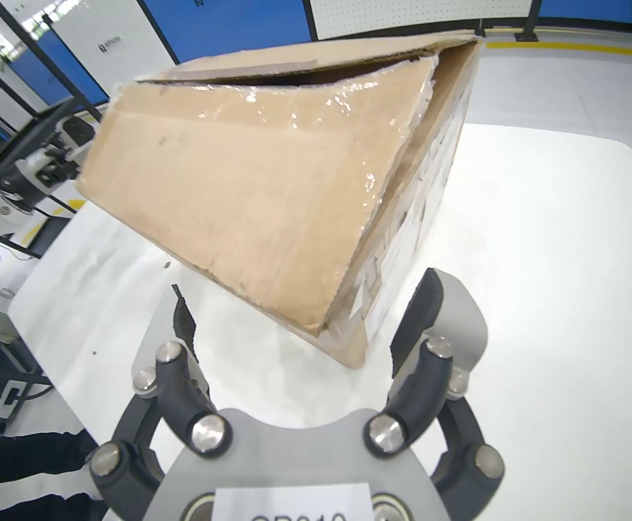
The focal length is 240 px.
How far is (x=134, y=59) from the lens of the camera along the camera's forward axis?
217.7cm

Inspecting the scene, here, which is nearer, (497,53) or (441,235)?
(441,235)

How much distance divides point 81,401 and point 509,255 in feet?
1.837

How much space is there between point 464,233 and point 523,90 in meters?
1.592

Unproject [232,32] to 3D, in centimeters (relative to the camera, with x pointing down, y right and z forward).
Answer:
(-197.9, -62.1, 190.5)

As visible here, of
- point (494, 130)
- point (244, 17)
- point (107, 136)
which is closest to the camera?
point (107, 136)

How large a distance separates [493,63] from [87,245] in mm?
2147

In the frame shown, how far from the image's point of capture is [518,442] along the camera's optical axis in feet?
0.573

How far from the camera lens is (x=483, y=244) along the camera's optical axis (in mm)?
251

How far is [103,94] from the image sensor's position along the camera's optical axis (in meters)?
2.543

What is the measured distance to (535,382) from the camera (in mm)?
188

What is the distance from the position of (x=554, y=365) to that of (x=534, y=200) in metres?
0.180

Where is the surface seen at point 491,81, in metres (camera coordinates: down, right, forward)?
(-1.038, 1.063, 1.232)

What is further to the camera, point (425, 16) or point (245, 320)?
point (425, 16)

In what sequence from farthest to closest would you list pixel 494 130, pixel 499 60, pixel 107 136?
pixel 499 60
pixel 494 130
pixel 107 136

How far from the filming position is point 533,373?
0.191 meters

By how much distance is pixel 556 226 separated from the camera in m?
0.236

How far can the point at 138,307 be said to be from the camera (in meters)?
0.359

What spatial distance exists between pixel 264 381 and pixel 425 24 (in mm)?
2438

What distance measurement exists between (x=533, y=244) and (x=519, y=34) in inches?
88.38

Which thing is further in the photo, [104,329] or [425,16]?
[425,16]

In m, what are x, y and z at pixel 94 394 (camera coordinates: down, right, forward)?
(0.177, -0.283, 0.310)

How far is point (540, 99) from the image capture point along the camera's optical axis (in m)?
1.076
